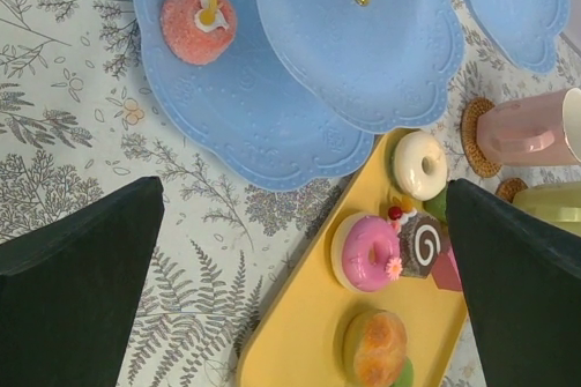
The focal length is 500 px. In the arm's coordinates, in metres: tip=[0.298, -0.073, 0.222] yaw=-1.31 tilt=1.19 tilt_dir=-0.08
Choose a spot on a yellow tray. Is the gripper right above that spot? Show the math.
Yellow tray: pixel (290, 356)
Where the gripper would land: (88, 204)
Offset right in the picture ≈ 0.163 m
Offset up in the picture ≈ -0.116 m
Picture right, in the arm's axes = (cos(yaw), sin(yaw)) = (cos(-1.31), sin(-1.31)) = (0.258, -0.966)
Picture up, in the arm's axes = (-sin(yaw), cos(yaw)) = (0.966, 0.258)
Move = offset right × picture right + offset up × picture up = 0.163 × (0.258, -0.966) + (-0.116) × (0.966, 0.258) = (-0.070, -0.187) m
Target = tip + move = (0.298, -0.073) + (-0.070, -0.187) = (0.228, -0.260) m
Distance to move = √((-0.070)² + (-0.187)²) = 0.200 m
Lined up (within 0.02 m)? 0.200 ≥ 0.02, so no
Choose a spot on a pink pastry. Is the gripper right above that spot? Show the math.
Pink pastry: pixel (195, 44)
Where the gripper would land: (88, 204)
Offset right in the picture ≈ 0.053 m
Offset up in the picture ≈ 0.108 m
Picture right, in the arm's axes = (cos(yaw), sin(yaw)) = (cos(-1.31), sin(-1.31)) = (0.258, -0.966)
Picture up, in the arm's axes = (-sin(yaw), cos(yaw)) = (0.966, 0.258)
Move = offset right × picture right + offset up × picture up = 0.053 × (0.258, -0.966) + 0.108 × (0.966, 0.258) = (0.118, -0.023) m
Target = tip + move = (0.298, -0.073) + (0.118, -0.023) = (0.416, -0.096) m
Distance to move = √(0.118² + (-0.023)²) = 0.120 m
Lined up (within 0.02 m)? 0.120 ≥ 0.02, so no
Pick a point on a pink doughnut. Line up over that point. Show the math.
Pink doughnut: pixel (365, 251)
Where the gripper would land: (88, 204)
Offset right in the picture ≈ 0.215 m
Offset up in the picture ≈ -0.035 m
Picture right, in the arm's axes = (cos(yaw), sin(yaw)) = (cos(-1.31), sin(-1.31)) = (0.258, -0.966)
Picture up, in the arm's axes = (-sin(yaw), cos(yaw)) = (0.966, 0.258)
Move = offset right × picture right + offset up × picture up = 0.215 × (0.258, -0.966) + (-0.035) × (0.966, 0.258) = (0.022, -0.217) m
Target = tip + move = (0.298, -0.073) + (0.022, -0.217) = (0.320, -0.290) m
Distance to move = √(0.022² + (-0.217)²) = 0.218 m
Already lined up (within 0.02 m)? 0.218 ≥ 0.02, so no
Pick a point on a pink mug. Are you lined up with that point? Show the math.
Pink mug: pixel (535, 131)
Where the gripper would land: (88, 204)
Offset right in the picture ≈ 0.412 m
Offset up in the picture ≈ 0.083 m
Picture right, in the arm's axes = (cos(yaw), sin(yaw)) = (cos(-1.31), sin(-1.31)) = (0.258, -0.966)
Picture up, in the arm's axes = (-sin(yaw), cos(yaw)) = (0.966, 0.258)
Move = offset right × picture right + offset up × picture up = 0.412 × (0.258, -0.966) + 0.083 × (0.966, 0.258) = (0.186, -0.377) m
Target = tip + move = (0.298, -0.073) + (0.186, -0.377) = (0.484, -0.450) m
Distance to move = √(0.186² + (-0.377)²) = 0.420 m
Lined up (within 0.02 m)? 0.420 ≥ 0.02, so no
